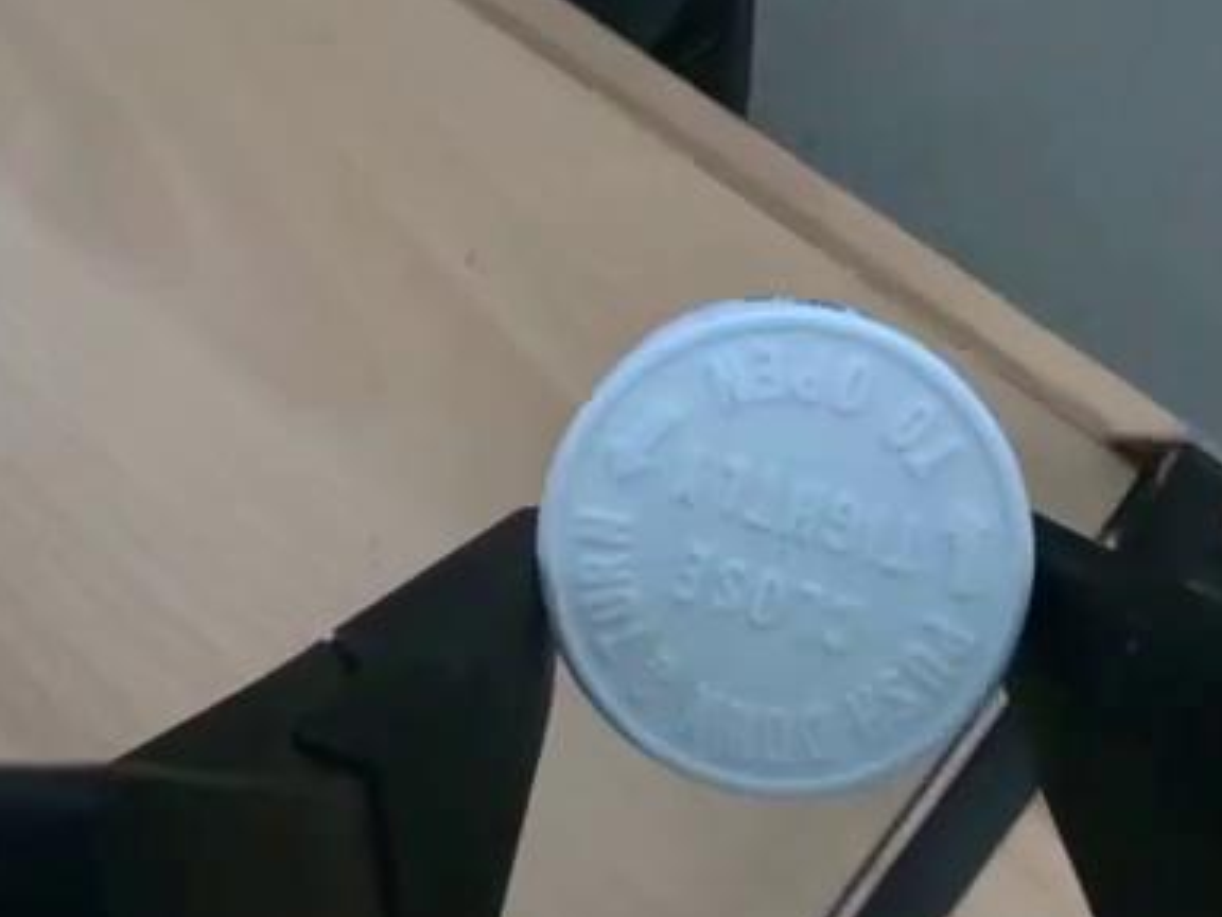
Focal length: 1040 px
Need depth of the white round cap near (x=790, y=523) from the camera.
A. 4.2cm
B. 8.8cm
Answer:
B.
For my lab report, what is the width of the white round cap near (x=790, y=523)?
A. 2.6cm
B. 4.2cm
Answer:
B.
